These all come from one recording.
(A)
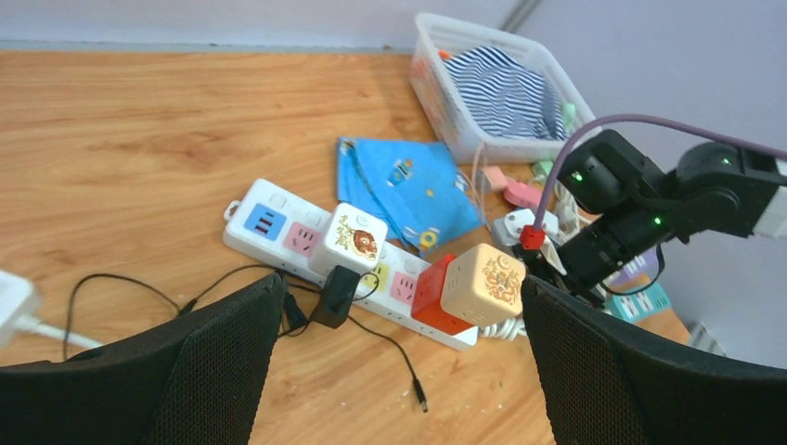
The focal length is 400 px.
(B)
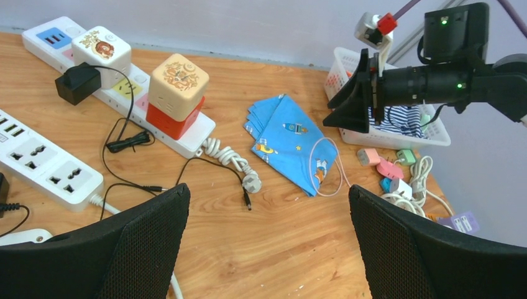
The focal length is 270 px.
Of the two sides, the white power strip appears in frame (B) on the left.
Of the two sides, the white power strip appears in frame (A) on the left.
